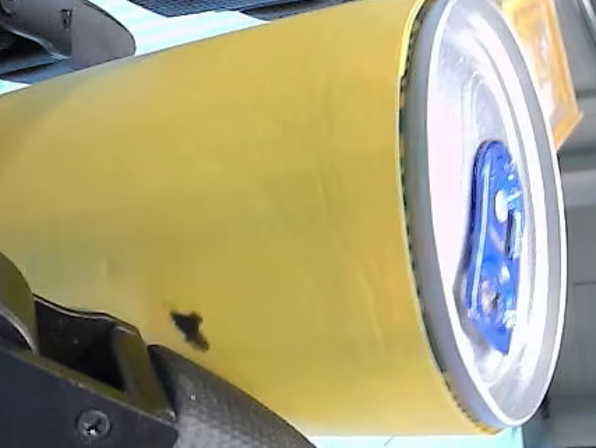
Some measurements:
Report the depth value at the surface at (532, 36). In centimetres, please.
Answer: ~170cm
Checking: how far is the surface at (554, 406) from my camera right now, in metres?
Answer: ~2.58m
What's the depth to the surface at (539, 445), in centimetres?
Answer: ~252cm
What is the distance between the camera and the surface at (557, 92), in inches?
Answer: ~71in
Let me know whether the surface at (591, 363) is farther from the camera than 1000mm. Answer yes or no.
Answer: yes
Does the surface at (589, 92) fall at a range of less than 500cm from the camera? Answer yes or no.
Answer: yes
